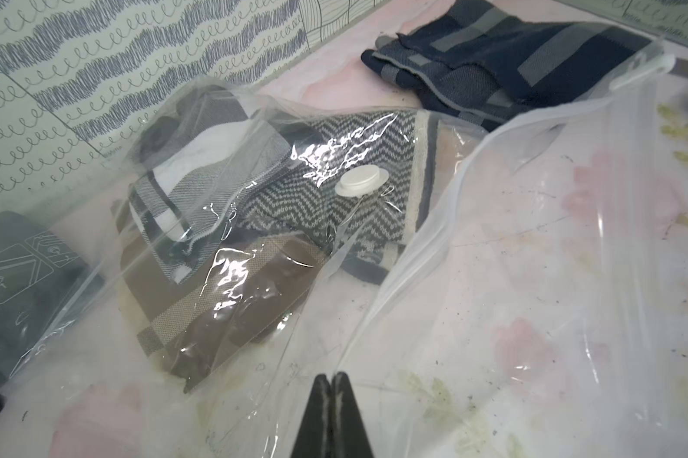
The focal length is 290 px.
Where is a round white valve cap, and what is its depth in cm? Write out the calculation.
Pixel: (364, 178)
Edge pixels: (335, 188), (387, 172)
Size in pixels = sqrt((387 - 335)^2 + (188 - 172)^2) = 54 px
Actual size ≈ 6.2 cm
Distance from the camera = focal length * actual size / size in pixels = 290 * 6.2 / 54 = 33.3 cm
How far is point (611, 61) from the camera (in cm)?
32.7
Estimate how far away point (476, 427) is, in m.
0.25
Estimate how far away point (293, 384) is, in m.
0.30
